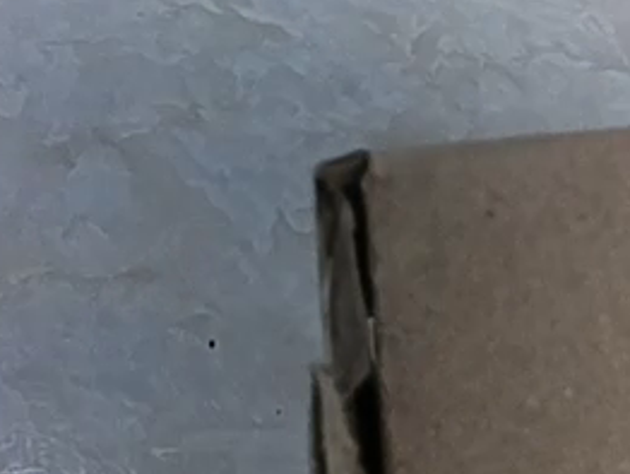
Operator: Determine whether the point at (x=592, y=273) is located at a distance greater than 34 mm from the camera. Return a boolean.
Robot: True
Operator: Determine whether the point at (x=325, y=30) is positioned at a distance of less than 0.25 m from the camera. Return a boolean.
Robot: False
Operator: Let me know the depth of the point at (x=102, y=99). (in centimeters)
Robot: 33.2 cm.
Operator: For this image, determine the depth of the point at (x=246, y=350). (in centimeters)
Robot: 29.8 cm.
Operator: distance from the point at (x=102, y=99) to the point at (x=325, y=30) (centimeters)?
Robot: 11.2 cm.
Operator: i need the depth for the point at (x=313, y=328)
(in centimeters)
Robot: 30.9 cm.
